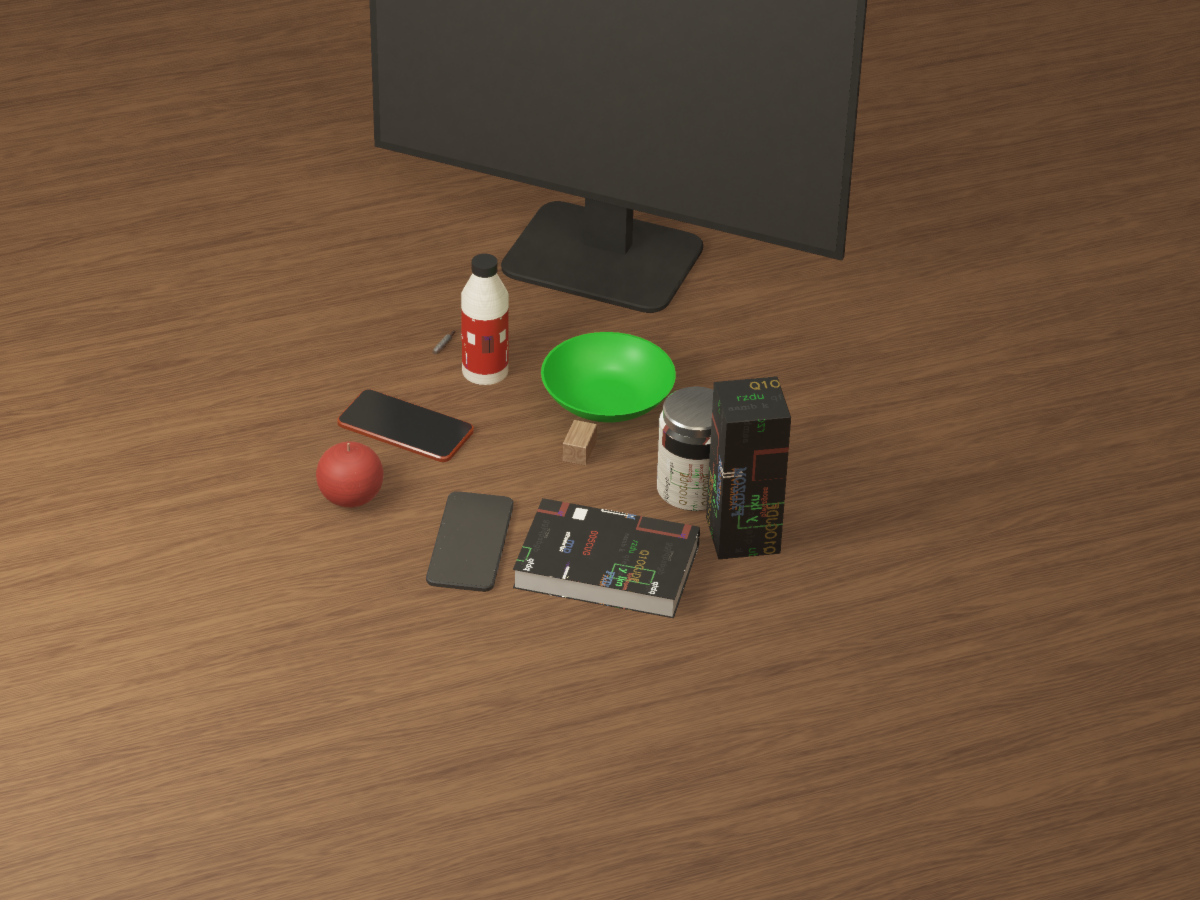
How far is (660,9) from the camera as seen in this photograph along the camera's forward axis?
3.429 meters

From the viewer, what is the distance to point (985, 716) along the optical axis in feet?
10.125

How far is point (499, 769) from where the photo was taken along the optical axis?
301.3 cm

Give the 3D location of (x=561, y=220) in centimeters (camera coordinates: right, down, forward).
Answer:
(-4.9, -29.0, 373.7)

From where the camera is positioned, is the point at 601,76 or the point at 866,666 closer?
the point at 866,666

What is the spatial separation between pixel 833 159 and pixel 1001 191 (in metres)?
0.434

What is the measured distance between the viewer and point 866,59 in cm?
406.1

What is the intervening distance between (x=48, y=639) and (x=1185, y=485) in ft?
4.217

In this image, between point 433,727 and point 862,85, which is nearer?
point 433,727

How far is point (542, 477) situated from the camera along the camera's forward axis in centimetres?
336.7

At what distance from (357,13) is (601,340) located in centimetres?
85.0

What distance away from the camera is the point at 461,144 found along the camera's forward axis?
12.013 feet

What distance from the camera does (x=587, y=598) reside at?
3207mm

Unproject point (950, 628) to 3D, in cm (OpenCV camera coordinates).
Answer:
(37.7, 19.2, 318.8)

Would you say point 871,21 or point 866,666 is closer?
point 866,666

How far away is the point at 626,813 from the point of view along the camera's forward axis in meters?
2.970

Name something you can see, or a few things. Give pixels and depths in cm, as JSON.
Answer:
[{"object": "box", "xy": [748, 467], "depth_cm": 318.5}, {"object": "bottle", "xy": [485, 323], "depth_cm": 343.7}]

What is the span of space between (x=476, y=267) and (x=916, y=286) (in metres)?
0.592
